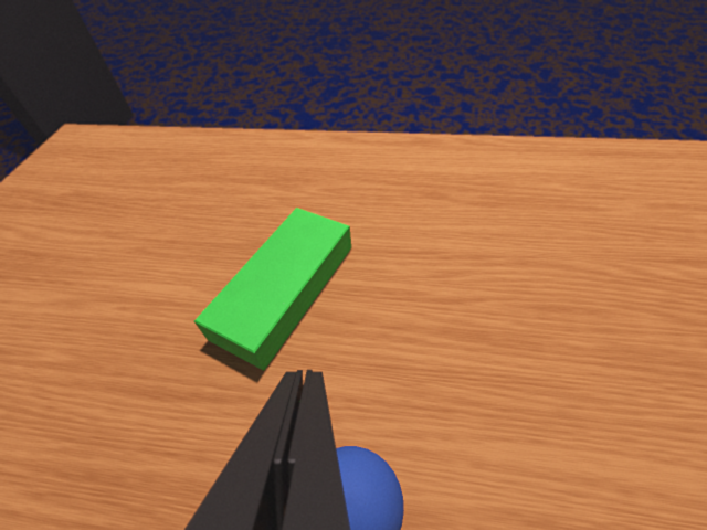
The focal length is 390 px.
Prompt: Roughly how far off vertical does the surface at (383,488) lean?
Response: About 49°

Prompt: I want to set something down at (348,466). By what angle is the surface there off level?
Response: About 29°

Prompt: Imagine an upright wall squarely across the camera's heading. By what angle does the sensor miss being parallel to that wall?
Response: About 51°

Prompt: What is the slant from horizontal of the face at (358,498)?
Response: About 11°

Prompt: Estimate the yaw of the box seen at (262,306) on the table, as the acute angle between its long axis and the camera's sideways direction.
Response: About 61°

